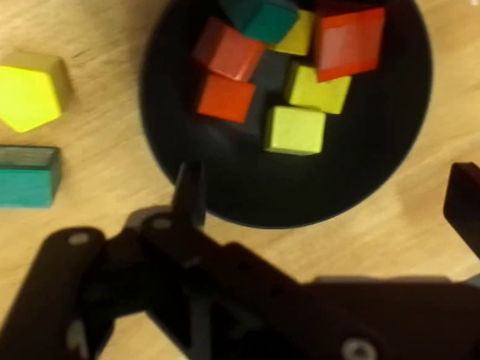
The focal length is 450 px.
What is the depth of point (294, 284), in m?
0.086
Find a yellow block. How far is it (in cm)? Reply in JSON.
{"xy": [21, 99], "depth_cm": 24.9}
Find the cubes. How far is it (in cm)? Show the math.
Location: (320, 90)
Edge pixels: (289, 83), (345, 96)
Apparent span = sqrt((345 - 289)^2 + (96 - 83)^2) = 57 px
Physical span ≈ 3.9 cm
Depth = focal length * physical span / apparent span = 450 * 3.9 / 57 = 30.8 cm
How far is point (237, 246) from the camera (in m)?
0.097
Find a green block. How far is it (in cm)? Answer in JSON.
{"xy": [17, 185], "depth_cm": 27.1}
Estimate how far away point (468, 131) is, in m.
0.363
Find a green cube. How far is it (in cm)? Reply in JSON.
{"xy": [259, 6], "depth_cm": 24.5}
